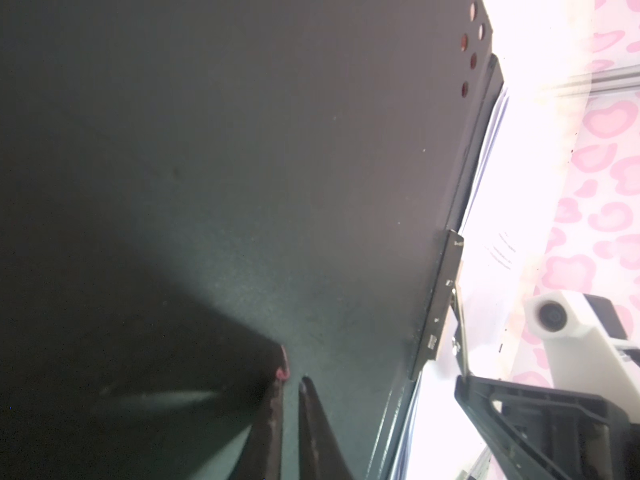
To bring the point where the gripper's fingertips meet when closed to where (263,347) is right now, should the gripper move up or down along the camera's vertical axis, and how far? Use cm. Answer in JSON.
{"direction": "up", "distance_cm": 2.1}

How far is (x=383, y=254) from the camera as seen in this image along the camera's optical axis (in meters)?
0.120

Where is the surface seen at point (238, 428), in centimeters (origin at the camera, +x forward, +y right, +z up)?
(7.8, -2.5, -5.3)

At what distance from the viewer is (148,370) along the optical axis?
0.054m

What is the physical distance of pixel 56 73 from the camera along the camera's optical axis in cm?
3.6

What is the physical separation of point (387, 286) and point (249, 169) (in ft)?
0.289

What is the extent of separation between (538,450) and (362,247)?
0.523 feet

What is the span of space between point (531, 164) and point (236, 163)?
32.0 centimetres

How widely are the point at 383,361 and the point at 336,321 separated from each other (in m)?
0.052

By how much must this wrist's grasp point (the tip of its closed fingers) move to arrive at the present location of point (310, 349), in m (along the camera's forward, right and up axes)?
(0.002, 0.008, 0.015)

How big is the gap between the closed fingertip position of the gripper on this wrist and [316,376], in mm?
14

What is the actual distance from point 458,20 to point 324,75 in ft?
0.290

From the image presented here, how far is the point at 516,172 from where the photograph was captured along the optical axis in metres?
0.248

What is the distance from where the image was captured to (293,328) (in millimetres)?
86

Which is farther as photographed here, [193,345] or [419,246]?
[419,246]

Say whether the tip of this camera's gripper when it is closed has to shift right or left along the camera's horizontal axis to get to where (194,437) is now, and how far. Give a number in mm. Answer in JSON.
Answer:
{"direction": "left", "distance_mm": 21}

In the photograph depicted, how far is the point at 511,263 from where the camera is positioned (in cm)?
31.5

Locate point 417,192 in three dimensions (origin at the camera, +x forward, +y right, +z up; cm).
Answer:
(13.0, 4.4, 2.0)

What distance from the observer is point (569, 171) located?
67.2 centimetres

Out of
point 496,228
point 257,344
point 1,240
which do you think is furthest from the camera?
point 496,228

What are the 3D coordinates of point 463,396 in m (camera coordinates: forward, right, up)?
(0.183, 0.090, -0.093)

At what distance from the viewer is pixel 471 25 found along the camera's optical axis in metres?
0.134

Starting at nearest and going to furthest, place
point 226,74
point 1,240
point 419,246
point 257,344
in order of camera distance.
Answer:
1. point 1,240
2. point 226,74
3. point 257,344
4. point 419,246

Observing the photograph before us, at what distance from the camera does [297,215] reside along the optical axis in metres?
0.078

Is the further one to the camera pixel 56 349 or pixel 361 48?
pixel 361 48
